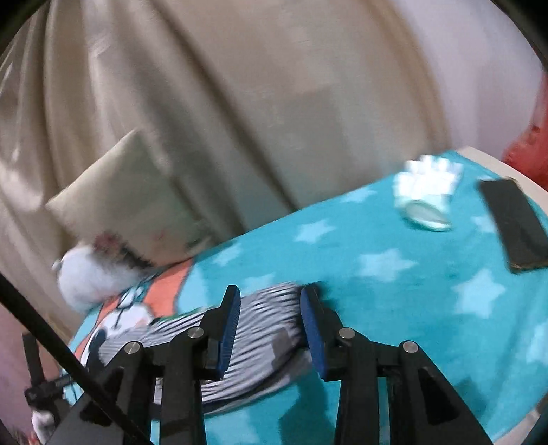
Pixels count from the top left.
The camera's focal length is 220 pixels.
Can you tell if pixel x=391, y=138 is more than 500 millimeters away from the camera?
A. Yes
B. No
B.
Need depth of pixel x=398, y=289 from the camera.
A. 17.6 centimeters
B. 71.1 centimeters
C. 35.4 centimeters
A.
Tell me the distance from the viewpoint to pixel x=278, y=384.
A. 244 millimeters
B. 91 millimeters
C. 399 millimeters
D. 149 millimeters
D.
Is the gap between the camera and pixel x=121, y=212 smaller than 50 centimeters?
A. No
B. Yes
B.
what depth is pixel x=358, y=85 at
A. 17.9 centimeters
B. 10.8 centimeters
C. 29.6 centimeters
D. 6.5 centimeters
C.
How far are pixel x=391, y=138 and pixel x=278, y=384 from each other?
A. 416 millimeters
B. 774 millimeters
A.
